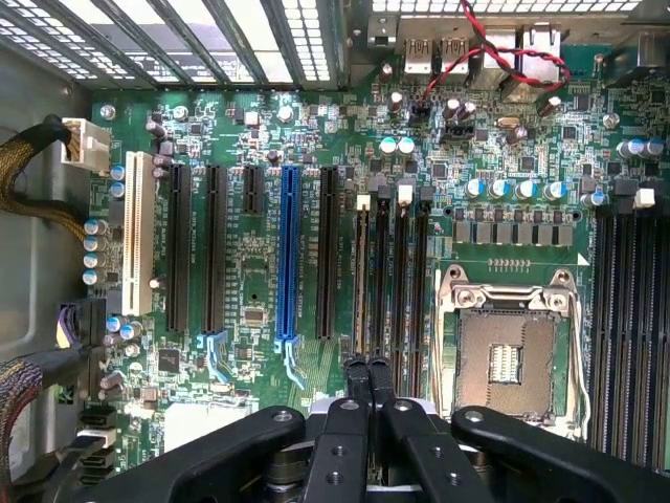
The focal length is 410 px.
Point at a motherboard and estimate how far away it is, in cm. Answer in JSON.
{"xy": [283, 236], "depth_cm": 21.8}
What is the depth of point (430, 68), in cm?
20.5
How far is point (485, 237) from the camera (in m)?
0.21
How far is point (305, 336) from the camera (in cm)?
22.5
